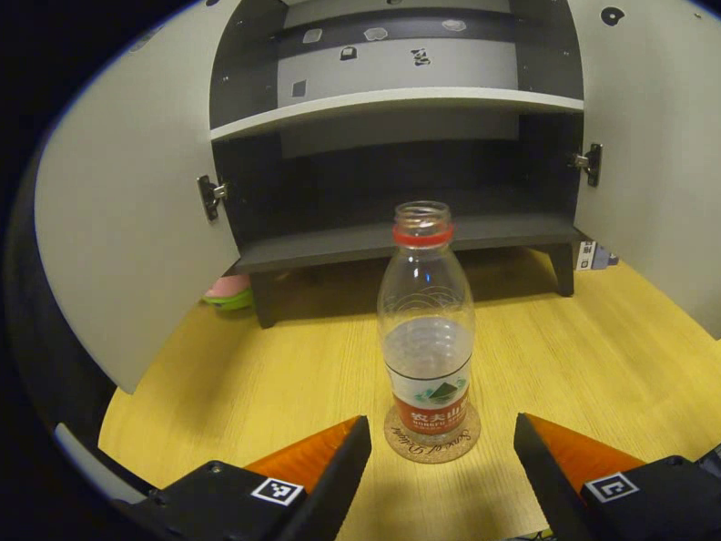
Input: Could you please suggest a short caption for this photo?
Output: Bottle before an open cabinet
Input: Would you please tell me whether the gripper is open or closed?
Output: The gripper is open.
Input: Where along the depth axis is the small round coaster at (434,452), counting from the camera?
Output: 0.21m.
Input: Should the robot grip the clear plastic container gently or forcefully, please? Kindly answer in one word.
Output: Gently
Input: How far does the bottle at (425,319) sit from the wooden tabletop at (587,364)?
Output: 0.26m.
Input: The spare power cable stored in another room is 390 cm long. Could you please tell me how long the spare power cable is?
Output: The spare power cable is 390 cm long.
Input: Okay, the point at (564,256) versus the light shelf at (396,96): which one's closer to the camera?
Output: The light shelf at (396,96).
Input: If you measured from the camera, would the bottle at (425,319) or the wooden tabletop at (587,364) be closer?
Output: The bottle.
